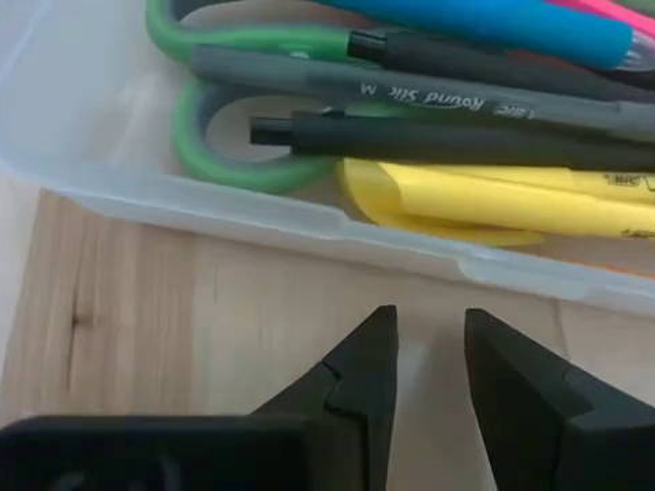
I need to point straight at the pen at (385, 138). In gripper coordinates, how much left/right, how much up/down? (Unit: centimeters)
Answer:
1.1 centimeters left, then 4.3 centimeters up
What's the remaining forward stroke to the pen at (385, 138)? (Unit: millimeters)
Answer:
13 millimeters
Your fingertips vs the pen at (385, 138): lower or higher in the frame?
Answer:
lower
